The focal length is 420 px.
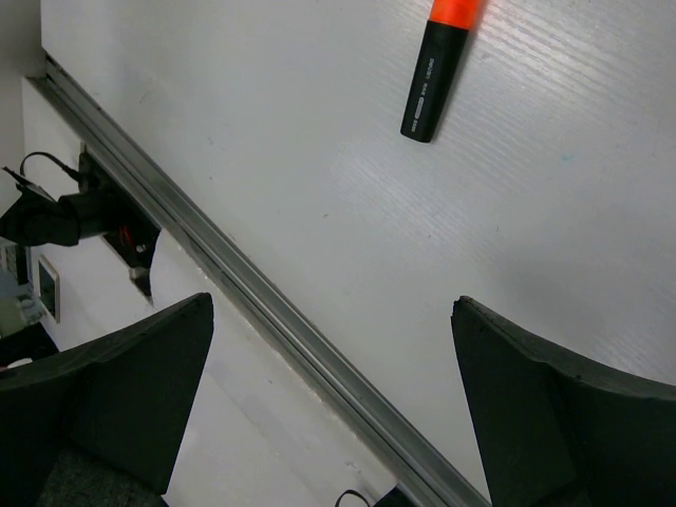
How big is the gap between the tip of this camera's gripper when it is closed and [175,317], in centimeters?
5.3

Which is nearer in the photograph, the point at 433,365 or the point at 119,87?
the point at 433,365

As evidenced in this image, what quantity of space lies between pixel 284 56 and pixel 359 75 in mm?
79

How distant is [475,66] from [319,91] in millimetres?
129

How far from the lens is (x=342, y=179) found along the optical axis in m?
0.35

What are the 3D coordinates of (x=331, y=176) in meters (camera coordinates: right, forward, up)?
(-0.014, 0.352, 0.062)

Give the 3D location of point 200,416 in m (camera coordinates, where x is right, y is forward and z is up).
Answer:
(-0.222, 0.622, -0.251)

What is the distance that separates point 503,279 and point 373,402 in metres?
0.19

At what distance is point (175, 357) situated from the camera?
4.62 inches

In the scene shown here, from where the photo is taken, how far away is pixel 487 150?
10.62 inches

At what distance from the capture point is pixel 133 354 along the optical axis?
0.10 meters

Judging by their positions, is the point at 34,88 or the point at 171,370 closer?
the point at 171,370

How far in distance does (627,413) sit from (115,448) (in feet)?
0.31

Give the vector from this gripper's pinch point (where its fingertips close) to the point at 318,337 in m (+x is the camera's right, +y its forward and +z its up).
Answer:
(-0.023, 0.270, -0.069)

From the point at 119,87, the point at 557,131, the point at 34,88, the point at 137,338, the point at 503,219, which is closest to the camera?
the point at 137,338

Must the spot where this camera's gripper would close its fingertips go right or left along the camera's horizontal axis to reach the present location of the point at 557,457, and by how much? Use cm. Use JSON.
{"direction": "right", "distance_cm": 4.4}

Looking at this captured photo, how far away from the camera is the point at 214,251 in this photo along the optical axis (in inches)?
19.33

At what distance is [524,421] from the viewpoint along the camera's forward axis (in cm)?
8.8

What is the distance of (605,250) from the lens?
0.24m

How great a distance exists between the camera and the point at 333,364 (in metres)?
0.42

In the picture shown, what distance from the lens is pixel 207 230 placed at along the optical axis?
0.49m

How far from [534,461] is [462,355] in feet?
0.18

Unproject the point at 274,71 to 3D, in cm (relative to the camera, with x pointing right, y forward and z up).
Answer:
(-6.3, 35.8, 15.5)

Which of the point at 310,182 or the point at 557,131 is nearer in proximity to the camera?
the point at 557,131

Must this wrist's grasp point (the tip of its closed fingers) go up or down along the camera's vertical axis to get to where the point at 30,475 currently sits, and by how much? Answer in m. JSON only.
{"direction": "down", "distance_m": 0.017}

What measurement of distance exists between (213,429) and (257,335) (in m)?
0.24

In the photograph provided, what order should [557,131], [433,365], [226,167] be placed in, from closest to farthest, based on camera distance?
[557,131], [433,365], [226,167]
